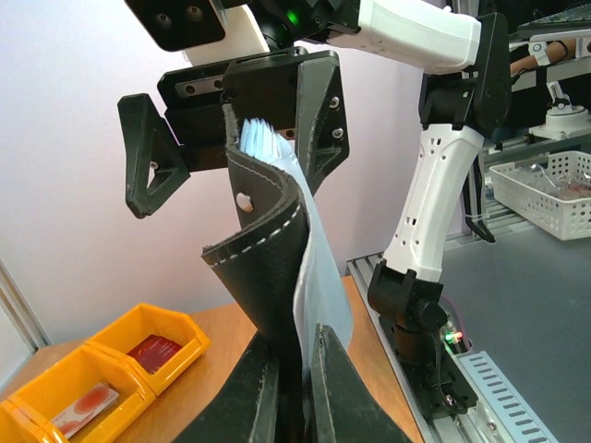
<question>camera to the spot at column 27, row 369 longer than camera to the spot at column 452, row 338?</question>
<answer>yes</answer>
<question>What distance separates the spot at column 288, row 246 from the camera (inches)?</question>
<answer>Maybe 2.9 in.</answer>
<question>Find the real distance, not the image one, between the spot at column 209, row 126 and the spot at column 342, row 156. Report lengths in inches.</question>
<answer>Straight line: 3.7 in.</answer>
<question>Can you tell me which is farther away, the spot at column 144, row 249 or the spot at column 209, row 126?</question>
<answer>The spot at column 144, row 249 is farther.</answer>
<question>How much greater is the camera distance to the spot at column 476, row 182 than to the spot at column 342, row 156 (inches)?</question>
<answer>The gap is 20.2 in.</answer>
